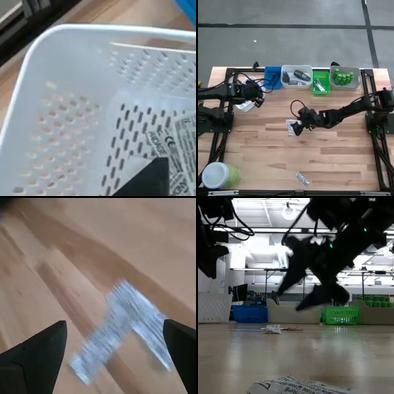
camera-to-white tray near (26, 126) distance ... 21.7 centimeters
the spot at pixel (164, 67) distance from viewpoint ... 21.4 centimeters
the spot at pixel (28, 114) depth from viewpoint ... 21.7 centimeters
lens-to-spot at pixel (130, 91) distance ... 27.0 centimeters
sensor-to-spot at pixel (84, 194) distance ... 26.5 centimeters
